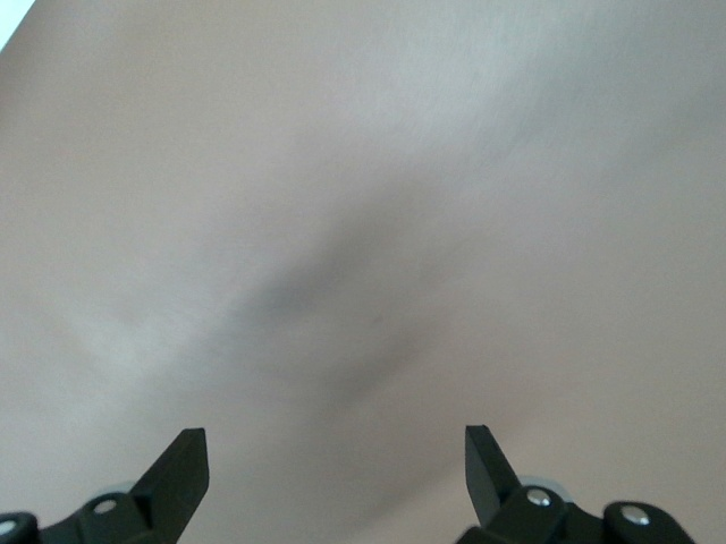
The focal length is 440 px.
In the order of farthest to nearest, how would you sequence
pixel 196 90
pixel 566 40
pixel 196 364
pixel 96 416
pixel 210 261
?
pixel 96 416 → pixel 196 364 → pixel 210 261 → pixel 196 90 → pixel 566 40

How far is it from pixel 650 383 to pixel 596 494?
11.0cm

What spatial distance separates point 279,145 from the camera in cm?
30.4

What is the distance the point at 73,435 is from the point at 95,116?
0.285 m

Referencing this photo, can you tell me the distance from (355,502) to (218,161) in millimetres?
310

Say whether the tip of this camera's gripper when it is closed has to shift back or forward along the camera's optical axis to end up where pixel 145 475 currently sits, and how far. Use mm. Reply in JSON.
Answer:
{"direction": "back", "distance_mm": 46}

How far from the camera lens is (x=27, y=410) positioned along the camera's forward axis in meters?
0.394

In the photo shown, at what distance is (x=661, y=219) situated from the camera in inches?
11.61

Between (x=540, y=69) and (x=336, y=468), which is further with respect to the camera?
(x=336, y=468)

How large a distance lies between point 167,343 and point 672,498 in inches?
17.09

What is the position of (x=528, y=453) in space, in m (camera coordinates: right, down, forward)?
(0.133, 0.148, 0.358)

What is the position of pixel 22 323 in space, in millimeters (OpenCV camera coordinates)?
(-290, 42, 367)

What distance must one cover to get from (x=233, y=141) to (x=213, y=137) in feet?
0.046

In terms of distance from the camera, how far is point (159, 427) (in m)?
0.385

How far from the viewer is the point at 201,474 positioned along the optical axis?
0.144m

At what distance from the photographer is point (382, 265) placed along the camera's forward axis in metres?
0.322

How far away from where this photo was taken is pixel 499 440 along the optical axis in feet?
1.171

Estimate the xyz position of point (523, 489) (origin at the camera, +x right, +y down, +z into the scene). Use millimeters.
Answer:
(40, 54, 110)

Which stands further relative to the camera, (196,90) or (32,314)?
(32,314)

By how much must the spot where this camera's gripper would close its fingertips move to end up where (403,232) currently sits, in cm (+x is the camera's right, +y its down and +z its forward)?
(3.7, -8.9, 15.0)

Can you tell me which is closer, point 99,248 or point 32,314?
point 99,248

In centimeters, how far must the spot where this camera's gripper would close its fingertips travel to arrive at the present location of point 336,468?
24.3

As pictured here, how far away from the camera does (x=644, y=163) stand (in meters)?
0.285

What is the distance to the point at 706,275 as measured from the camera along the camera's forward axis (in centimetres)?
30.3

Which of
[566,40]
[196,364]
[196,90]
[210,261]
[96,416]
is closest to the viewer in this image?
[566,40]

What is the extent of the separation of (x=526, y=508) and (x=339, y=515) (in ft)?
1.127

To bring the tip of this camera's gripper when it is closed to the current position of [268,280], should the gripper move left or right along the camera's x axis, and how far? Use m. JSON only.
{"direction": "left", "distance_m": 0.063}
